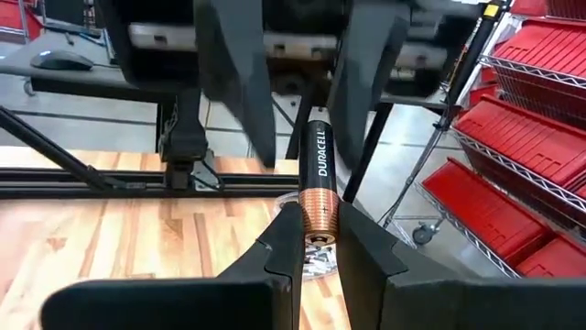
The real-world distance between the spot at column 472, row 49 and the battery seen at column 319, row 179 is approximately 134 centimeters.
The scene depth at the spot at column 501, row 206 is 130 centimeters.
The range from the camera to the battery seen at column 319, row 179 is 10 centimeters.
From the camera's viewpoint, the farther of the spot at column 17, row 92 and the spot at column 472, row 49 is the spot at column 17, row 92.
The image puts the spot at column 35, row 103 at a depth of 234 centimeters.
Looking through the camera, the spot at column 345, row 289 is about 9 centimeters away.
